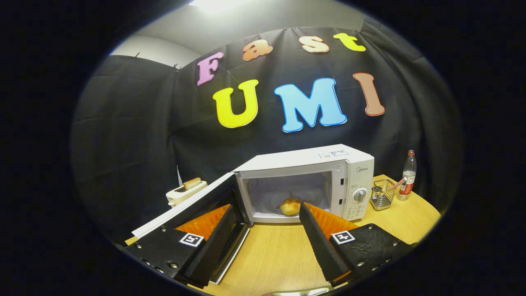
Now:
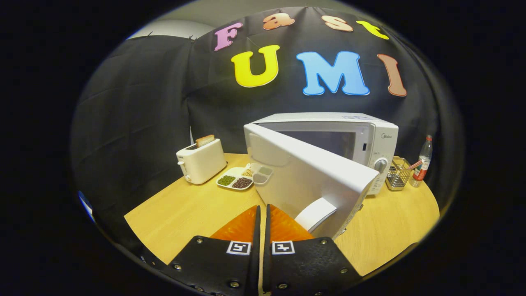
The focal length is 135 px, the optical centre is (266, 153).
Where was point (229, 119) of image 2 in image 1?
[214, 160]
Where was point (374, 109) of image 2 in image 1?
[352, 135]
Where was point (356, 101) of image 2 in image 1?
[334, 130]
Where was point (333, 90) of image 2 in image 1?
[312, 124]
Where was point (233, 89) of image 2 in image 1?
[216, 129]
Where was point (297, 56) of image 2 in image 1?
[275, 90]
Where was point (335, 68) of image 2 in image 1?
[311, 100]
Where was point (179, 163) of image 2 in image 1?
[169, 203]
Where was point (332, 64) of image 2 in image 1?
[308, 95]
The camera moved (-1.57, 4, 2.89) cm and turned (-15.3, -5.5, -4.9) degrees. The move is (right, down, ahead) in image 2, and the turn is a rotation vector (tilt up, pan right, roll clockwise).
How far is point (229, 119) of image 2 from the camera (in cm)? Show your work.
In image 1: (214, 160)
Lens distortion: too large to triangulate
Estimated depth ≈ 79.7 cm
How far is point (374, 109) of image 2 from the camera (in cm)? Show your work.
In image 1: (352, 135)
Lens distortion: too large to triangulate
Estimated depth ≈ 46.2 cm
